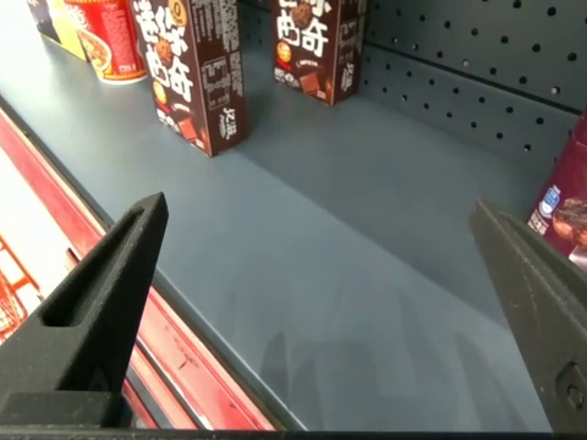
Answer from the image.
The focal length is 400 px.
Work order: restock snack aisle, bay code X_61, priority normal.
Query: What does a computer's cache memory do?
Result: Stores frequently used data for faster access
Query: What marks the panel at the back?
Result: Rows of small round holes
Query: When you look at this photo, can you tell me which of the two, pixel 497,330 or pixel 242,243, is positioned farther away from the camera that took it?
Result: pixel 242,243
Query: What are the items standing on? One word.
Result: Shelf
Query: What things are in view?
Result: Two brown snack boxes, a red container, a yellow item and a purple package are on a grey shelf, with black gripper fingers in front.
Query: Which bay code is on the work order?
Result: The bay code on the work order is X_61.
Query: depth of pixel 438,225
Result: 27.8 centimetres
